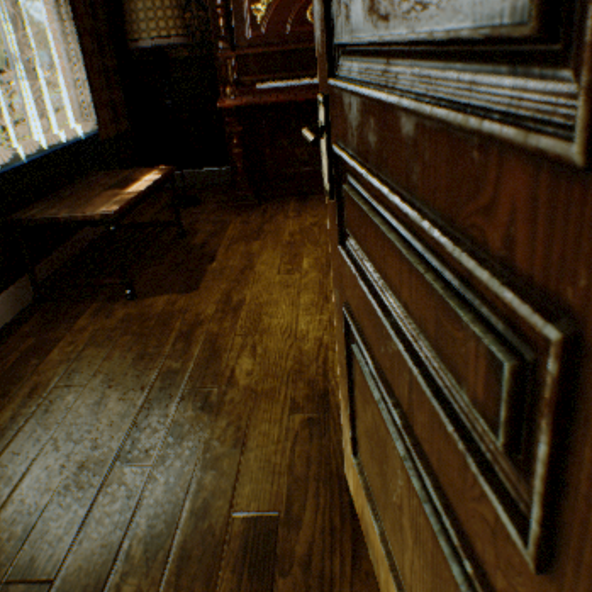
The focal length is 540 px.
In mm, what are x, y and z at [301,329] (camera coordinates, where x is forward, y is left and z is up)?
(2711, -24, -165)

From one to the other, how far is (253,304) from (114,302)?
2.83 feet

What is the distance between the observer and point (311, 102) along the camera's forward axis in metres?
4.69

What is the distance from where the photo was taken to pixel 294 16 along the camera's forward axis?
4352mm

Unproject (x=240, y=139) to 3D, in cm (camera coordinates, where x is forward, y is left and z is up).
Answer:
(468, 49, 136)

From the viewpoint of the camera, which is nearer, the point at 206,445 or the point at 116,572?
the point at 116,572

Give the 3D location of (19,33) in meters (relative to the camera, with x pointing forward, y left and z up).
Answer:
(3.54, 1.84, 1.75)

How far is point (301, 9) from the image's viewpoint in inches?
171

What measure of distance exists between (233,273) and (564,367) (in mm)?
3118

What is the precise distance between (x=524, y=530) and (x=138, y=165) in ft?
17.6

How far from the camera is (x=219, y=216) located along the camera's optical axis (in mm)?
4663

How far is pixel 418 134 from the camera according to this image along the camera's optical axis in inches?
25.8

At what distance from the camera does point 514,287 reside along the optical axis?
0.46 meters

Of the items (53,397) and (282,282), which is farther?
(282,282)

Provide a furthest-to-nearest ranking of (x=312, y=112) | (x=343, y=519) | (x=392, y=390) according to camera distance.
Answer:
(x=312, y=112) > (x=343, y=519) > (x=392, y=390)

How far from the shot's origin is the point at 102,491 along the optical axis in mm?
1830

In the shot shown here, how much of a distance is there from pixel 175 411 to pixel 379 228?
1565 mm

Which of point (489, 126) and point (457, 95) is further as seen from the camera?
point (457, 95)

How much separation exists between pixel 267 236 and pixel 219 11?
1913mm

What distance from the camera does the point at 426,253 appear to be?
71cm

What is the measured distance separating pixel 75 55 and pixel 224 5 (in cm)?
129

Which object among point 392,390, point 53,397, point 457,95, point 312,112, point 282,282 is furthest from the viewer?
point 312,112

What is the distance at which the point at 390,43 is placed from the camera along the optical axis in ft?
2.26
